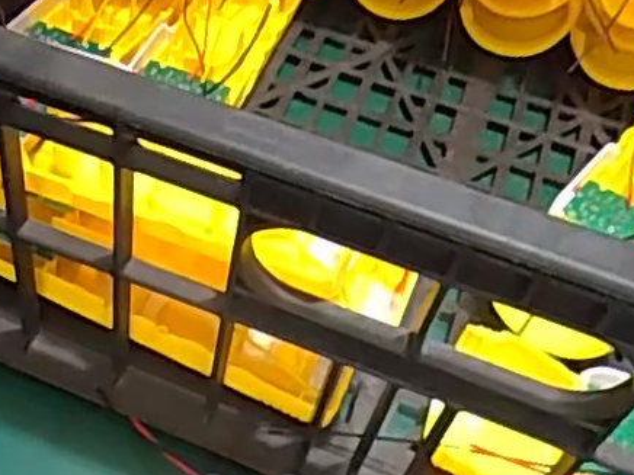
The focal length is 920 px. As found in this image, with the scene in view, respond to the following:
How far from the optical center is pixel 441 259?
0.671 feet

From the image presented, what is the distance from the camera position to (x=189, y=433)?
28.7cm

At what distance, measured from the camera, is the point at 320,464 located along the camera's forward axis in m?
0.290

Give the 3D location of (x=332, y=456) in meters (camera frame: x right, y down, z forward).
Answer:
(0.004, 0.069, 0.291)

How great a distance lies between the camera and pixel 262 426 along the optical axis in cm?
29.1

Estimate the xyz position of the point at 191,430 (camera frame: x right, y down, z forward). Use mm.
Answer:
(-40, 61, 288)

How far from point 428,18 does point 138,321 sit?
0.749 feet

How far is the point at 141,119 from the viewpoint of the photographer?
7.59 inches

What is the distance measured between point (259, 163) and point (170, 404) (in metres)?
0.125

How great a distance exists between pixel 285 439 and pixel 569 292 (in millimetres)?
122

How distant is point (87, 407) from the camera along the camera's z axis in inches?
11.34

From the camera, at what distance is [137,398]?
291 millimetres

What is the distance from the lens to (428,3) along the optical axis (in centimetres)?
44.1

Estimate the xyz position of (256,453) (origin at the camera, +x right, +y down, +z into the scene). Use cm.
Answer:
(-1.9, 6.8, 28.9)

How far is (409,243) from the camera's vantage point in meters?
0.204

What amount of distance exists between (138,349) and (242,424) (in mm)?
41
